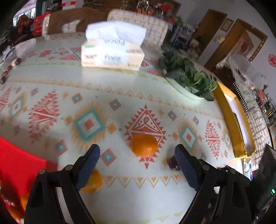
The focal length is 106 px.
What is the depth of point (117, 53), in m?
0.190
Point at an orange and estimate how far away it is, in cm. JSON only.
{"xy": [144, 146], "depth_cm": 12.3}
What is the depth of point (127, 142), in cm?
15.3
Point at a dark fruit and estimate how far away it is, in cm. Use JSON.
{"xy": [172, 162], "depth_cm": 13.9}
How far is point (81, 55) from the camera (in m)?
0.169
